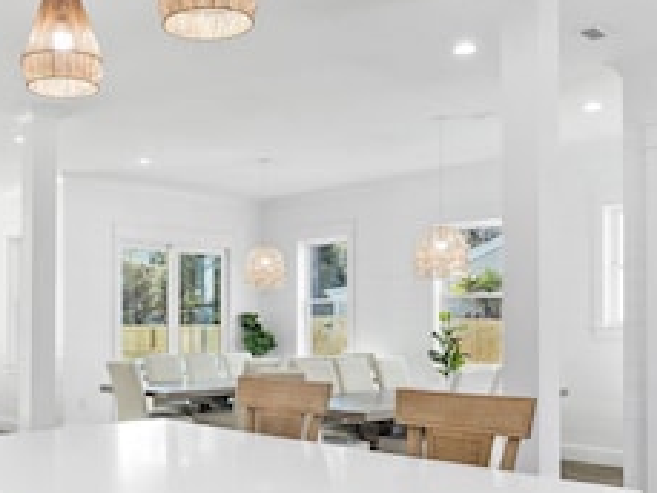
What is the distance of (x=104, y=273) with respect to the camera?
867 cm

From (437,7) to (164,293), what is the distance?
19.1 ft

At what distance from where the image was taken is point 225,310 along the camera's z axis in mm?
9826

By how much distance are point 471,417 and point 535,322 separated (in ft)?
3.85

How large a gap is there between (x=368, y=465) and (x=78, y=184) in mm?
7024

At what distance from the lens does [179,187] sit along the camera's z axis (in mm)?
9246

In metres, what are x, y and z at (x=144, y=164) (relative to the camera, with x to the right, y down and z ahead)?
(-1.81, -0.78, 7.93)

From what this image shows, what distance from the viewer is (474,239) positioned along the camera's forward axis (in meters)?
8.47

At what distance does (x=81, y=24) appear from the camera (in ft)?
7.47

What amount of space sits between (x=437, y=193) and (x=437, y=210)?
0.58 feet

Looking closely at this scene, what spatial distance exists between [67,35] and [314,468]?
1.34 metres

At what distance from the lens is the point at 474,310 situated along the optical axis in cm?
837

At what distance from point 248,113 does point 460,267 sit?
7.53 feet

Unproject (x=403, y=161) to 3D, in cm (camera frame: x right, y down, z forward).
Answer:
(65, -77, 812)

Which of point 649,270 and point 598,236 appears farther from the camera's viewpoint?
point 598,236

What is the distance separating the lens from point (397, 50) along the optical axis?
488 cm

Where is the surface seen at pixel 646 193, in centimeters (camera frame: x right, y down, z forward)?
(179, -28, 515)

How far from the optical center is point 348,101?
5972 mm

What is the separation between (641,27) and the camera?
4700mm
